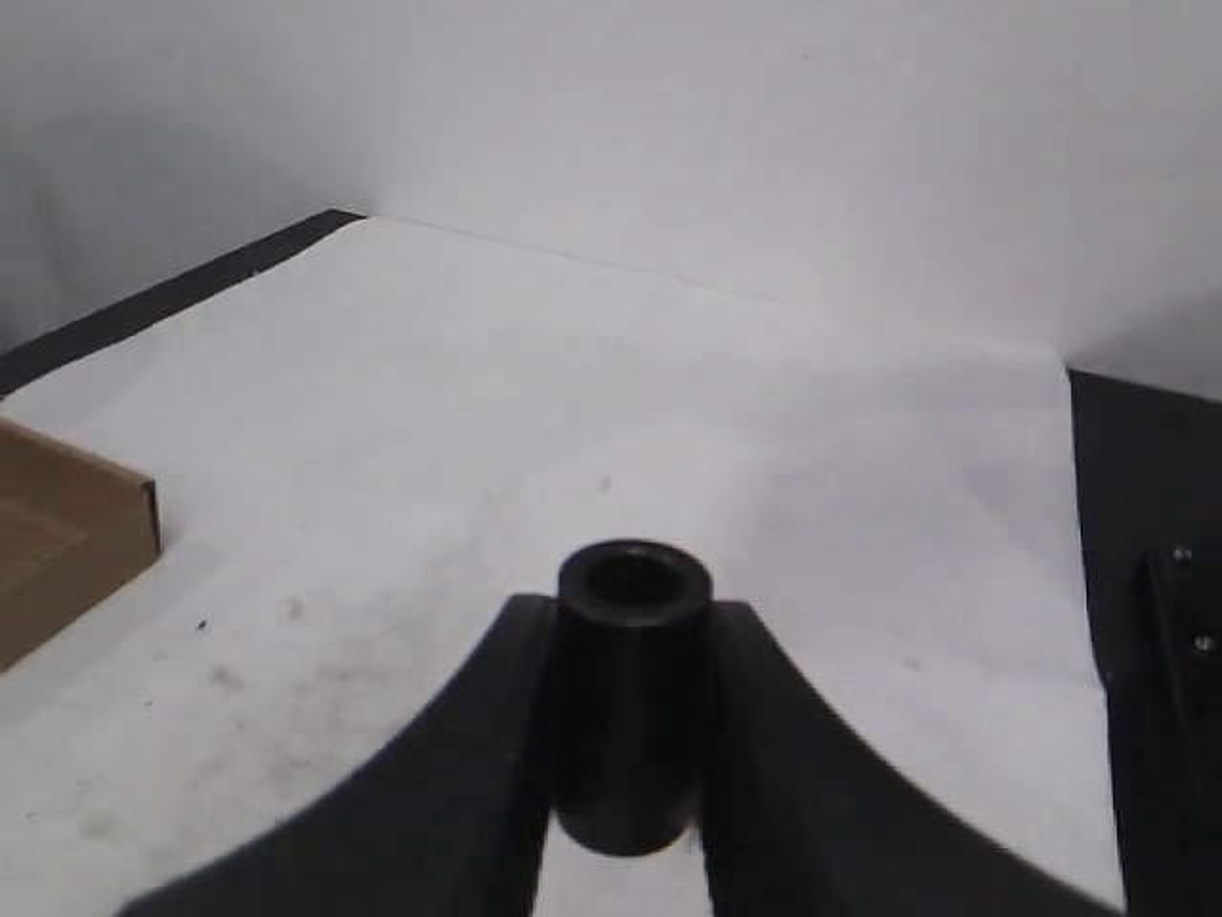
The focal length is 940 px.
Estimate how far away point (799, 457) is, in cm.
54.8
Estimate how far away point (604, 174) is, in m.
0.745
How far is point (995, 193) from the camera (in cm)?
63.9
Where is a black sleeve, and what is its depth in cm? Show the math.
Position in the image: (631, 698)
Edges: (617, 856), (637, 542)
Span in pixels = sqrt((637 - 617)**2 + (856 - 542)**2) = 315 px
Physical span ~ 3.7 cm
Distance from the camera = focal length * physical span / span in pixels = 940 * 3.7 / 315 = 11.0 cm
